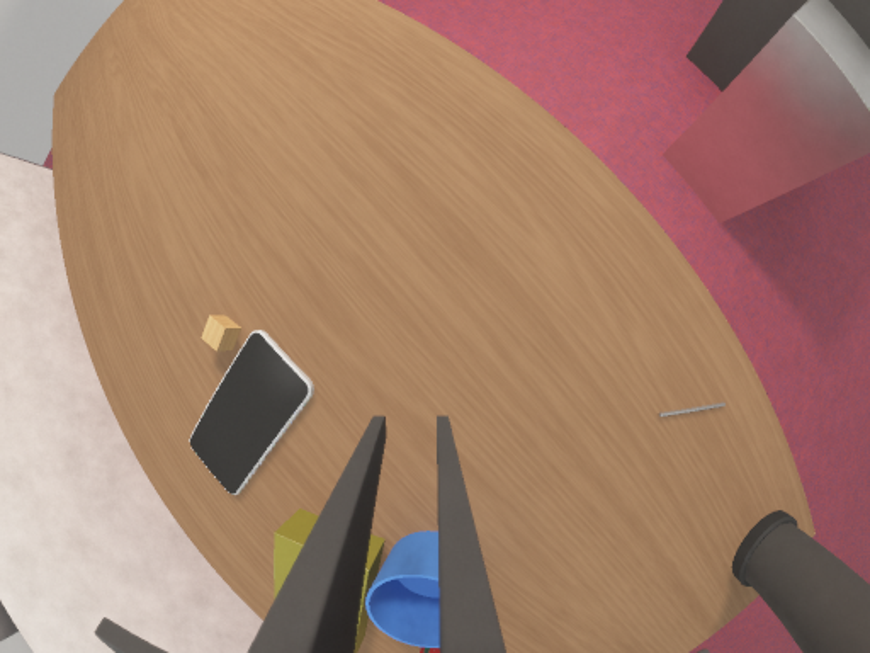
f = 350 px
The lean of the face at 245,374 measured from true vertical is 90°.
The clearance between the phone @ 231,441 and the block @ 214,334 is 10 mm.
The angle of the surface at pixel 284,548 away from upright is 89°.
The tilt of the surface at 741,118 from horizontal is 90°.
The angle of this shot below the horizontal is 82°.
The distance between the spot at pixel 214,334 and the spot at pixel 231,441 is 101 mm.
